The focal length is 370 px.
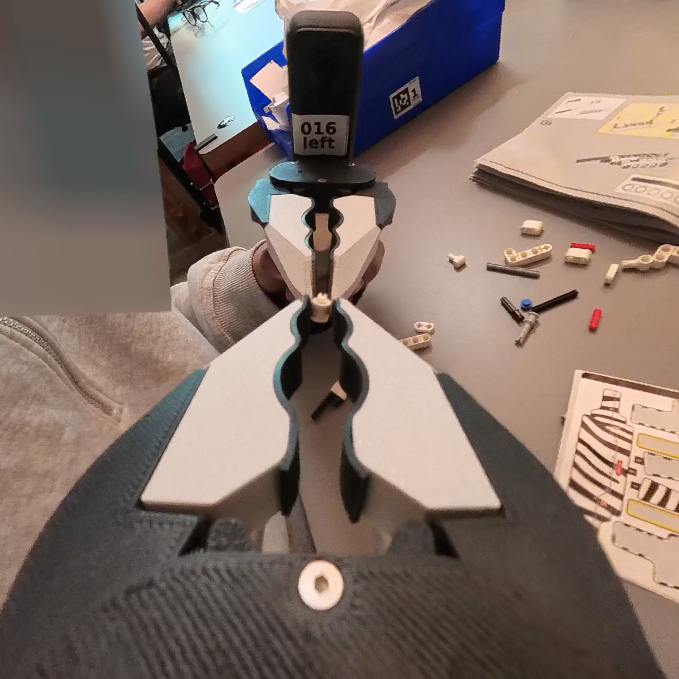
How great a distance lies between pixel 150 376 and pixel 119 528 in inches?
8.99

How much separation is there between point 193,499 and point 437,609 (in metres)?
0.04

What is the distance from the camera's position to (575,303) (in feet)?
0.87

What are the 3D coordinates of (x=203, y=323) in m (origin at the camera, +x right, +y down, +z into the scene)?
(-0.129, -0.015, 0.335)

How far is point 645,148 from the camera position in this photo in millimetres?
289

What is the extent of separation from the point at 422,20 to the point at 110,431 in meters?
0.48

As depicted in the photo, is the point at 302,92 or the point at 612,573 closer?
the point at 612,573

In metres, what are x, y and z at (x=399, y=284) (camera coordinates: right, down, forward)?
(0.052, -0.050, 0.333)

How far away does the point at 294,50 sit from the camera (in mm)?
207

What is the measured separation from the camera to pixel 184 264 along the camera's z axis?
1.83 meters

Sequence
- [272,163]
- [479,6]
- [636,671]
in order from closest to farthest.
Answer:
[636,671], [479,6], [272,163]

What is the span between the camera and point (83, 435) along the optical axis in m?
0.20

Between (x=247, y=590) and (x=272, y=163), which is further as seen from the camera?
(x=272, y=163)

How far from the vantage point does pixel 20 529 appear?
5.71 inches

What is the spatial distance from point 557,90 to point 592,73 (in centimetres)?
3.4

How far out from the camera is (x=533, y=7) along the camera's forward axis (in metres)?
0.50

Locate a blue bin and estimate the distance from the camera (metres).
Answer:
(405, 52), 0.400 metres

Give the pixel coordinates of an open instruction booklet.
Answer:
(618, 170)

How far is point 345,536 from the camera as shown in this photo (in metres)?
0.24
